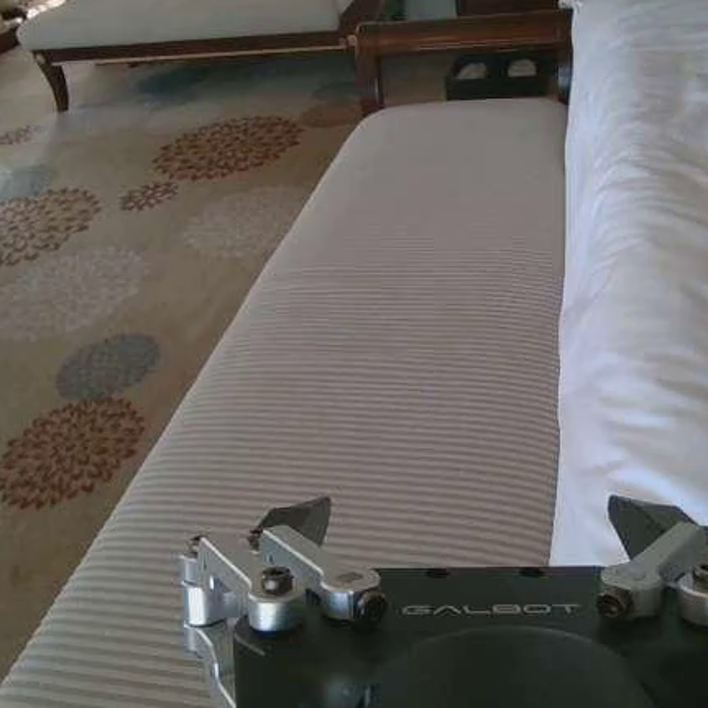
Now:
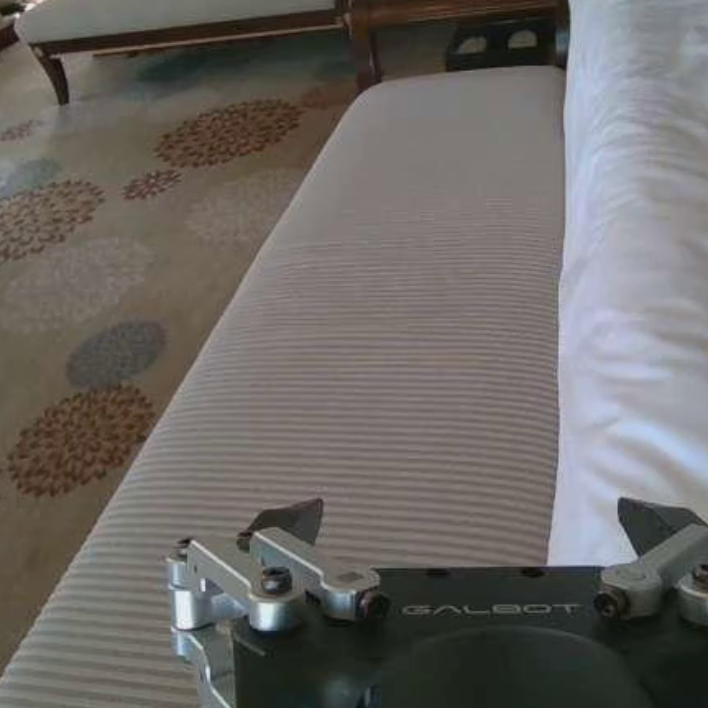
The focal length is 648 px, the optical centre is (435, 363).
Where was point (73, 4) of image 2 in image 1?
[76, 12]
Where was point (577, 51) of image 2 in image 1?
[580, 90]
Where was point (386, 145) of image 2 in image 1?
[390, 172]
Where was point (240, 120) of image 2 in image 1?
[240, 135]
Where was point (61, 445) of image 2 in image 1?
[49, 457]
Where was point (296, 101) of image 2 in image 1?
[297, 118]
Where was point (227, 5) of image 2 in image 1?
[231, 22]
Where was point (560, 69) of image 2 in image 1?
[562, 105]
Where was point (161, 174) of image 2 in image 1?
[159, 186]
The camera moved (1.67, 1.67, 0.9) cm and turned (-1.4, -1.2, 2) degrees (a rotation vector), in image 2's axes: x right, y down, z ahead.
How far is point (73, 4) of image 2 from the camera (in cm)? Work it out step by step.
Match in image 1: (76, 12)
Lens distortion: small
Without the rotation = (76, 12) rotated by (1.4, 1.2, -2) degrees = (77, 8)
Shift in x = 77 - 73 = 4 px, too small to triangulate
Depth by eye: about 274.4 cm
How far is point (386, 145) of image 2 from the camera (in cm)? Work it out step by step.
Match in image 1: (390, 172)
Lens distortion: small
Without the rotation = (390, 172) rotated by (1.4, 1.2, -2) degrees = (396, 156)
Shift in y = 156 - 145 = 11 px
Pixels from centre = 156 - 363 = -207 px
Depth = (focal length * move down - pixels from centre * move ahead) / shift = (648 * 1.67 - (-207) * 0.9) / 11 = (1082.16 - (-186.3)) / 11 = 1268.46 / 11 = 115.3 cm
